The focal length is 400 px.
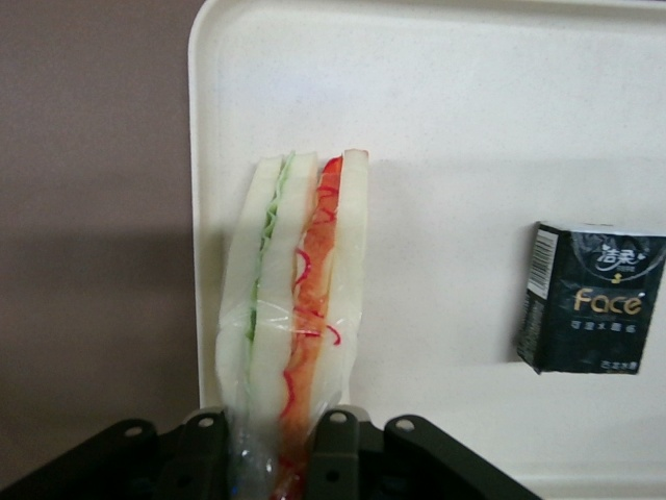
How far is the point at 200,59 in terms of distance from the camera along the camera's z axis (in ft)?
0.599

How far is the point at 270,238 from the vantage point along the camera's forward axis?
159 millimetres

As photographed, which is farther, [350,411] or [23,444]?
[23,444]

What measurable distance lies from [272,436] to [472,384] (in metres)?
0.147

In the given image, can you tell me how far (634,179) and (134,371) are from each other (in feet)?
0.924

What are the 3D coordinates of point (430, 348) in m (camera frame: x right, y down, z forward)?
(0.052, 0.051, 0.222)

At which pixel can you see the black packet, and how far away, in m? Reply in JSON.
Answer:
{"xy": [590, 298], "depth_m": 0.189}

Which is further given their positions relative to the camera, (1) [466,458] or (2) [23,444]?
(2) [23,444]

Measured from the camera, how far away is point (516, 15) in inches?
7.36

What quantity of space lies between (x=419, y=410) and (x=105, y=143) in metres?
0.216

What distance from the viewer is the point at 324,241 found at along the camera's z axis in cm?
15.2

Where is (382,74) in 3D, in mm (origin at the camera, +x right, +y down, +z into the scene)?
(22, -85, 189)

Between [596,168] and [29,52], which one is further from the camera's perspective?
[596,168]

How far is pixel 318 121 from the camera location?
0.192 m

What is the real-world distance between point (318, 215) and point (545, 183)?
123mm

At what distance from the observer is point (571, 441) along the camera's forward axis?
240 mm

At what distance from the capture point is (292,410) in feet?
0.394

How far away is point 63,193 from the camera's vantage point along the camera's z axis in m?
0.195
